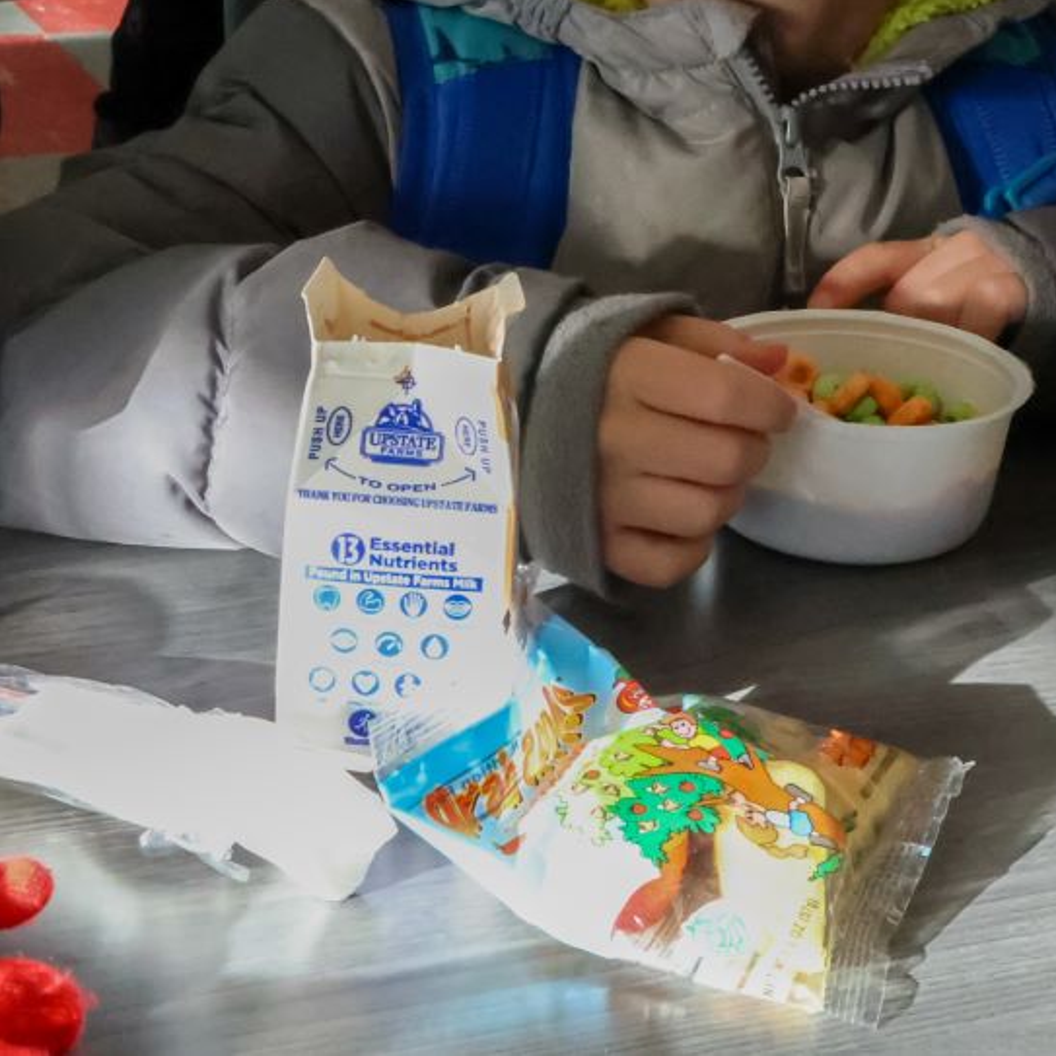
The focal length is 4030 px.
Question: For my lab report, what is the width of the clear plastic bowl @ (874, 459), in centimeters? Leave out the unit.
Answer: 8.6

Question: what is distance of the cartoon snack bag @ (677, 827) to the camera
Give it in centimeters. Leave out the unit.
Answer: 93.1

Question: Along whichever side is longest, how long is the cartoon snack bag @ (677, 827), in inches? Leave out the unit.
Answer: 5.1

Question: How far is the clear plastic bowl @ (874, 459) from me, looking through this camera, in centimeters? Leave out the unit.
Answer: 109.4

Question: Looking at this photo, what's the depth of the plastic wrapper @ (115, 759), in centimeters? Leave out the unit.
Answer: 97.7

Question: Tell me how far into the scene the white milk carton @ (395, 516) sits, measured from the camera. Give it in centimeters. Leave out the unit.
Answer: 97.8

